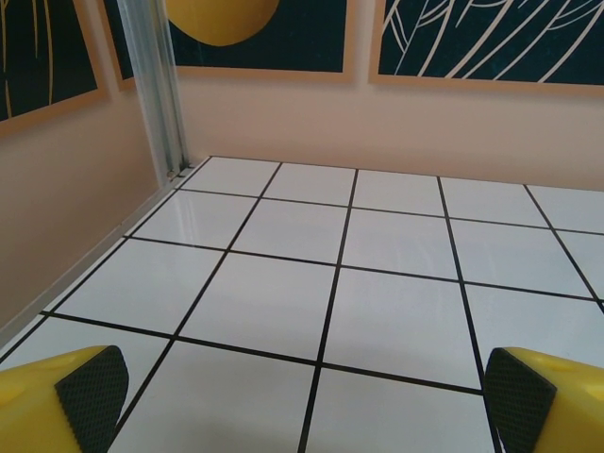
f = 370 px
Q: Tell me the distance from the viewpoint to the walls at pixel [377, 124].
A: Looks like 0.461 meters.
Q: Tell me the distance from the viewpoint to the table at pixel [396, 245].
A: Looks like 0.341 meters.
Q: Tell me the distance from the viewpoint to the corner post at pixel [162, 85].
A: Looks like 0.475 meters.
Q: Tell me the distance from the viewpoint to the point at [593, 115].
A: Looks like 0.408 meters.
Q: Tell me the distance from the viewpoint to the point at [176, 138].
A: Looks like 0.517 meters.
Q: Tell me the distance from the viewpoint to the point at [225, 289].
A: Looks like 0.292 meters.
